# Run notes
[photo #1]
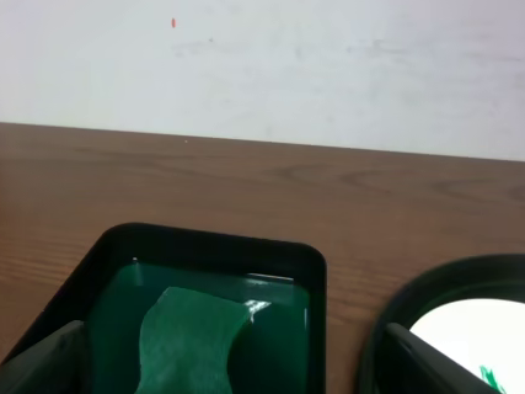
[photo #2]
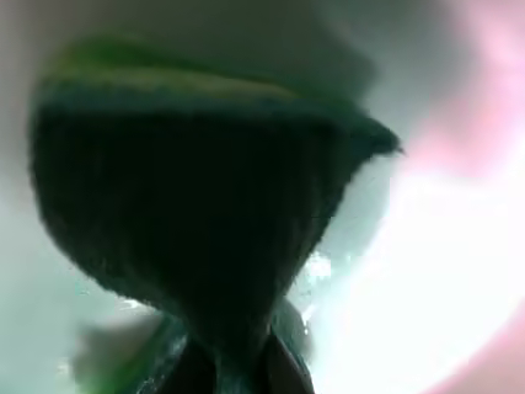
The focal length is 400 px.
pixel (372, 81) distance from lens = 86 millimeters
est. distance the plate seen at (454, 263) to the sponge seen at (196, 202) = 71 millimeters
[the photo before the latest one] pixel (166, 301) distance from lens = 283 millimeters
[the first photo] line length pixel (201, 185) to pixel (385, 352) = 415 millimeters
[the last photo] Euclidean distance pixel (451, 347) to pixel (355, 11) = 102 millimeters
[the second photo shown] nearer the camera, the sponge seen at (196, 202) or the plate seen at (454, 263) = The sponge
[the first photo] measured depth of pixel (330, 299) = 339 millimeters
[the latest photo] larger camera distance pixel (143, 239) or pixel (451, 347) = Pixel (451, 347)
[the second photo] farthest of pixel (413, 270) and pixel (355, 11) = Pixel (413, 270)
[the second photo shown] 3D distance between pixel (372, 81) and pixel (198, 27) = 38 millimeters
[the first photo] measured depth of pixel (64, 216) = 422 millimeters
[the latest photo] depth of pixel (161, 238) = 89 millimeters
